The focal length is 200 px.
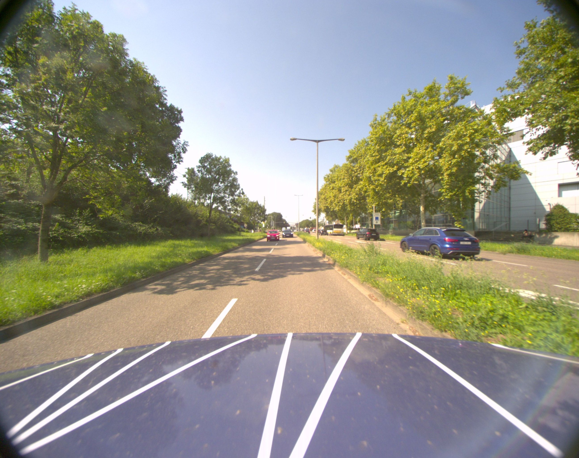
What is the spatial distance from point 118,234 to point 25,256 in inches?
214

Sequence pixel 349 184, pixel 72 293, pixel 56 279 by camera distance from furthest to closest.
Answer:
pixel 349 184 → pixel 56 279 → pixel 72 293

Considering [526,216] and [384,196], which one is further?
[526,216]

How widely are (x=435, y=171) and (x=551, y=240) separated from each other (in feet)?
37.5

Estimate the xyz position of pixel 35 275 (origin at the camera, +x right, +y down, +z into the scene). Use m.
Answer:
(-7.51, 1.29, 5.98)

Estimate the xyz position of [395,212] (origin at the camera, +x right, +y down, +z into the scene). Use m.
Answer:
(28.95, -5.22, 55.96)

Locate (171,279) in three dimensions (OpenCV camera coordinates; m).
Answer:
(-4.20, 1.70, 7.18)

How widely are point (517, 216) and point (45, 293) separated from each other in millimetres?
60053

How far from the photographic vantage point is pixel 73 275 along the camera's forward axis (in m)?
6.53

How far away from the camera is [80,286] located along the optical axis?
503 cm

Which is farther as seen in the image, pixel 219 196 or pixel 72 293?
pixel 219 196

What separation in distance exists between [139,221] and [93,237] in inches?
235

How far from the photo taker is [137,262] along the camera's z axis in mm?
8884

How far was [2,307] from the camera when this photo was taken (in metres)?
3.79

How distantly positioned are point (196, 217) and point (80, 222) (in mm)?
14567

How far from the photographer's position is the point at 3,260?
25.2 ft

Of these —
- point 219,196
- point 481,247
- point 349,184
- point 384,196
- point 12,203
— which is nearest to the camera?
point 481,247

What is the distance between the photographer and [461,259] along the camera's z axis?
8.68 metres

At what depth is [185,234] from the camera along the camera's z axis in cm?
2346

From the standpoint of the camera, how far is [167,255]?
35.0 ft

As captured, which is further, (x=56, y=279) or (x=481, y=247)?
(x=481, y=247)

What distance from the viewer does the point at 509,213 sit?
3990 cm

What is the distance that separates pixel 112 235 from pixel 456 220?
27.4 metres
